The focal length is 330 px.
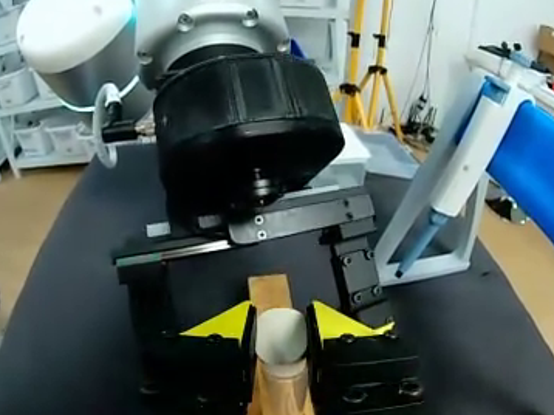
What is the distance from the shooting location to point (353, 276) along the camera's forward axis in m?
0.165

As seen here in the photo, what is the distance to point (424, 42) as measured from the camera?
2.101 meters

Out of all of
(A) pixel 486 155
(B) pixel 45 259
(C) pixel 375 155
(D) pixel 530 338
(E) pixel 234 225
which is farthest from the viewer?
(C) pixel 375 155

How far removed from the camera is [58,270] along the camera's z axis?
387 mm

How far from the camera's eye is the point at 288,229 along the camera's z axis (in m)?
0.152

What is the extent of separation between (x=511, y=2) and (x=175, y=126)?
3235 mm

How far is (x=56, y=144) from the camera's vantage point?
1.771m

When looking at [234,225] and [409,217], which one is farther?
[409,217]

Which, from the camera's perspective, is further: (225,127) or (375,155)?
(375,155)

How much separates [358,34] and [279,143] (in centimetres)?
168.0

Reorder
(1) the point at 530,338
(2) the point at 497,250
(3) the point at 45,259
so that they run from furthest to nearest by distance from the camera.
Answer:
(2) the point at 497,250 → (3) the point at 45,259 → (1) the point at 530,338

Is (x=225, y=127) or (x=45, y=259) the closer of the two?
(x=225, y=127)

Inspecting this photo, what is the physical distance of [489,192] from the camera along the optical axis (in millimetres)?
1875

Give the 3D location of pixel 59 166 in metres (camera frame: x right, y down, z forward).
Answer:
(-1.578, -0.271, 1.977)

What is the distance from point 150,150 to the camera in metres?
0.651

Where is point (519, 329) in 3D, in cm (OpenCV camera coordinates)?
(31.1, 16.4, 31.6)

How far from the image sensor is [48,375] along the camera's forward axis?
26.6 centimetres

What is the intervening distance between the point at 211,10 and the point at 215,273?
328mm

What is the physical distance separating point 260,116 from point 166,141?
3.1 cm

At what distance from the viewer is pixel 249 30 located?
152mm

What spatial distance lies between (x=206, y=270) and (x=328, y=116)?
1.138 ft

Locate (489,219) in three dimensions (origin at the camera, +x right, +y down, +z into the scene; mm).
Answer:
(1271, 88, 1660)

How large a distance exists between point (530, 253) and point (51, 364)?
2.026 meters
